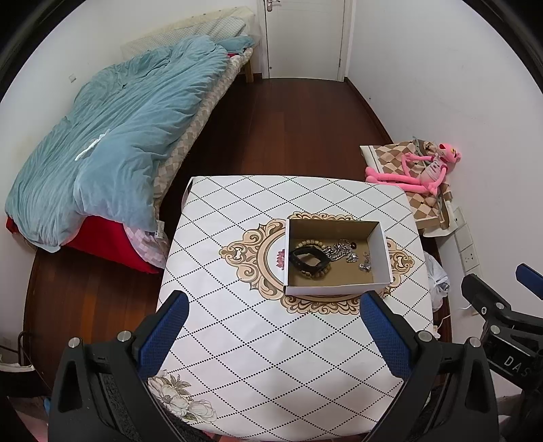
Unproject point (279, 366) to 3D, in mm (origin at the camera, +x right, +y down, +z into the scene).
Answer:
(10, 229, 299)

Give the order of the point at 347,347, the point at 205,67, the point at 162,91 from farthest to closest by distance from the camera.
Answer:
the point at 205,67
the point at 162,91
the point at 347,347

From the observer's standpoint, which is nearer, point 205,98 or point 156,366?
point 156,366

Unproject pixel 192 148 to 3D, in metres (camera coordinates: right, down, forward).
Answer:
(-0.550, -0.561, 1.272)

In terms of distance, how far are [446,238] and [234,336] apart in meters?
0.93

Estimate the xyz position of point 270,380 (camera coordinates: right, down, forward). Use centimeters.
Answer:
(-0.3, 25.3, 28.6)

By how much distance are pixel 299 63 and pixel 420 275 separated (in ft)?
7.73

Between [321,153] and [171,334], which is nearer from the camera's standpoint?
[171,334]

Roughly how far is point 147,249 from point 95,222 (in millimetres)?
199

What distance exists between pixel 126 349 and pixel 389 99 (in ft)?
5.40

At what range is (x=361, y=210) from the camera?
448mm

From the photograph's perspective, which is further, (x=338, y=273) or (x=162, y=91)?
(x=162, y=91)

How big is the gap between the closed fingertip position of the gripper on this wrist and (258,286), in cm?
25.3

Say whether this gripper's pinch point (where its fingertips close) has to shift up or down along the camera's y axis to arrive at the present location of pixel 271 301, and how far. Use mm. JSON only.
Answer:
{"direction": "down", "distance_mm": 91}

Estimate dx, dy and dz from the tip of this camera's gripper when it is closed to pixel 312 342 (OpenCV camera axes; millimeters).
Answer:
(69, 157, 188)

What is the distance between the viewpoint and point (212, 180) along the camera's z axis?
0.51 m

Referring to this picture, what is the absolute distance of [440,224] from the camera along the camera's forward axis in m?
0.67

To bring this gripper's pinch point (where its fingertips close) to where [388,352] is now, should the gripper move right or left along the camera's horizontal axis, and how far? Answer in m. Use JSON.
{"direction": "right", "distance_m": 0.053}

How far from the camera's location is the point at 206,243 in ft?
1.38

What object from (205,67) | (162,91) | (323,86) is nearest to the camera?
(162,91)

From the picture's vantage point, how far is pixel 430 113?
68.8 cm

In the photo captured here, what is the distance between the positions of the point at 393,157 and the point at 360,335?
33.37 inches

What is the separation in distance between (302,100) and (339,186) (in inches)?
60.12

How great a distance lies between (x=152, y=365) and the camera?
0.06 meters

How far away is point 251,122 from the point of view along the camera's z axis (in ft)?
4.60

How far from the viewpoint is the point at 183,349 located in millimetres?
312

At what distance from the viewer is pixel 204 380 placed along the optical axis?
28.4 cm
